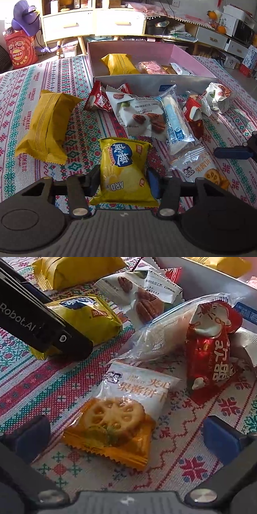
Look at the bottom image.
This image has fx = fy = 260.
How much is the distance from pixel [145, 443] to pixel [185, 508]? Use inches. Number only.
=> 3.0
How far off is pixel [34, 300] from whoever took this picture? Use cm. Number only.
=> 12.0
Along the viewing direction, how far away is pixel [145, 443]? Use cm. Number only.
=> 13.1
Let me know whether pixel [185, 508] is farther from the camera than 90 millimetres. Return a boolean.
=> false
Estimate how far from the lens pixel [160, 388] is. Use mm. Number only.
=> 151
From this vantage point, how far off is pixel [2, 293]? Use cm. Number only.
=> 10.0
